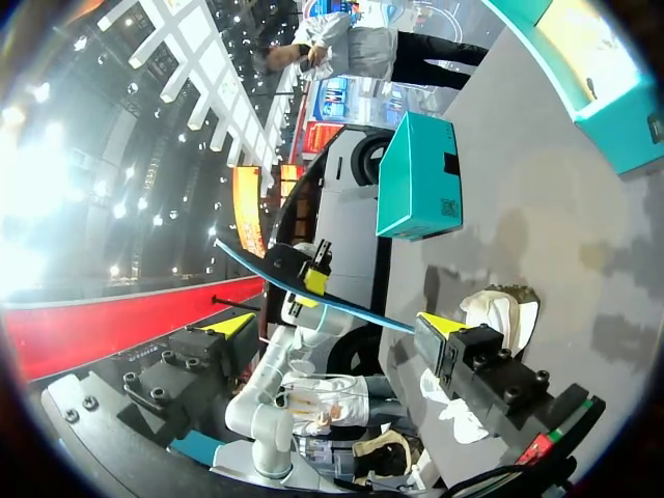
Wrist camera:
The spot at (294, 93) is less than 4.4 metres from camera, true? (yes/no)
no

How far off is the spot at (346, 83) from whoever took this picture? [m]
roughly 5.69 metres

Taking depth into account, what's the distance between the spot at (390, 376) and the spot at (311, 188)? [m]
roughly 2.48 metres

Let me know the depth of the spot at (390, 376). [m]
roughly 0.79 metres

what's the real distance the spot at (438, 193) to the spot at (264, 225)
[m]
roughly 6.14 metres

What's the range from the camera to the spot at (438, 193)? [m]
roughly 0.47 metres

